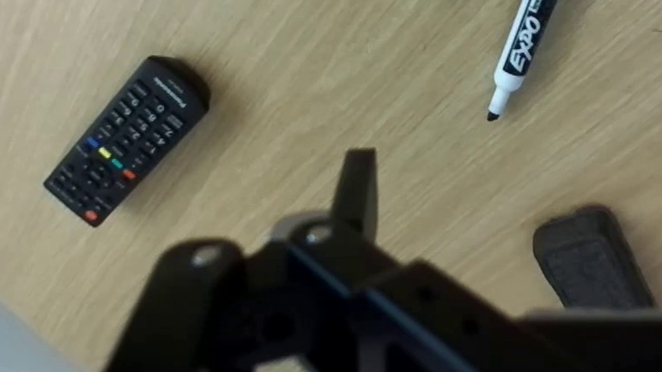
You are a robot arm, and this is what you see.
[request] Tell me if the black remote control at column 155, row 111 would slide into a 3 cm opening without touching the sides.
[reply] nope
